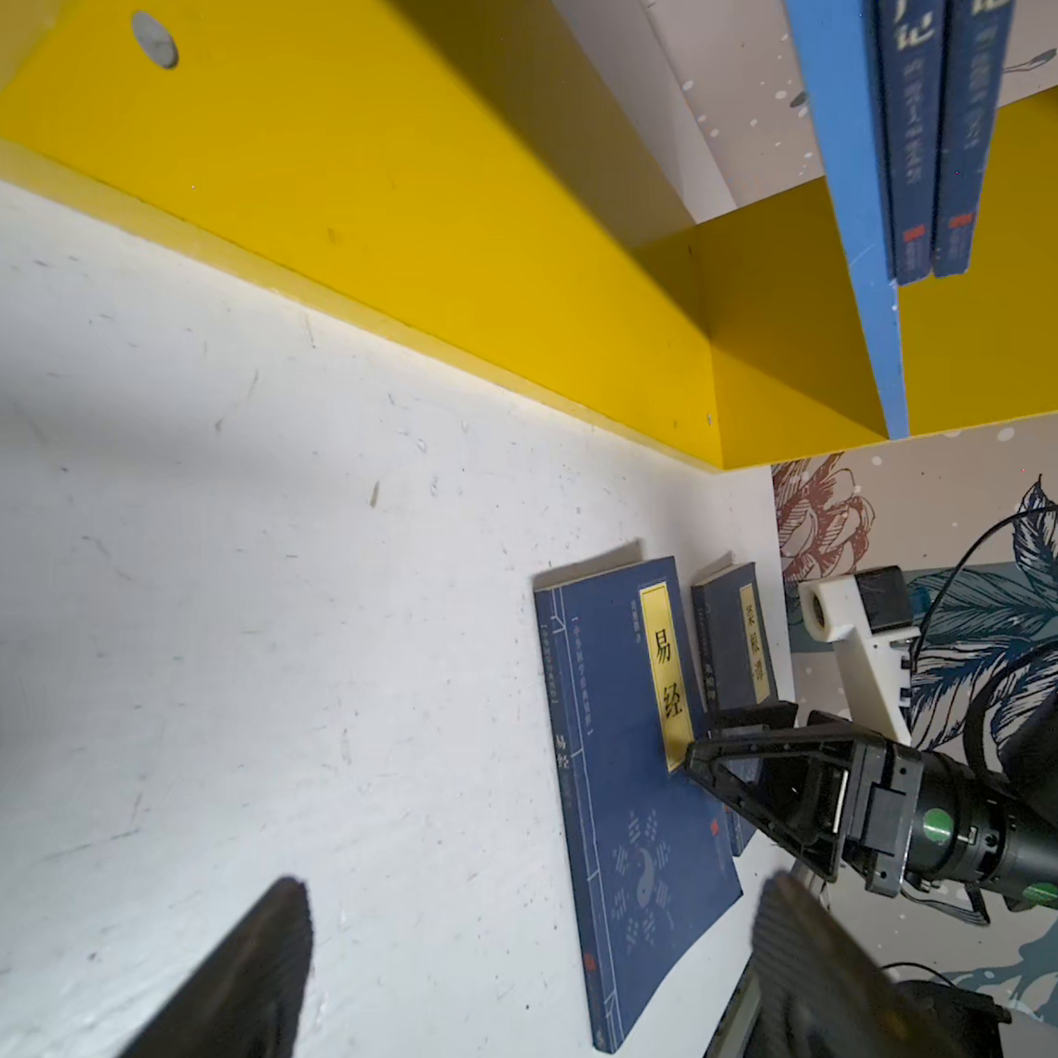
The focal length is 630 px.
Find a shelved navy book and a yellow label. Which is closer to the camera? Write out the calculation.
Shelved navy book: at (655, 877), depth ≈ 30.9 cm
Yellow label: at (655, 598), depth ≈ 34.4 cm
Depths: 30.9 < 34.4
Closer: shelved navy book
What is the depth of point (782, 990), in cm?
8.5
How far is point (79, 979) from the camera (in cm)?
11.5
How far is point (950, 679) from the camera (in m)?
0.712
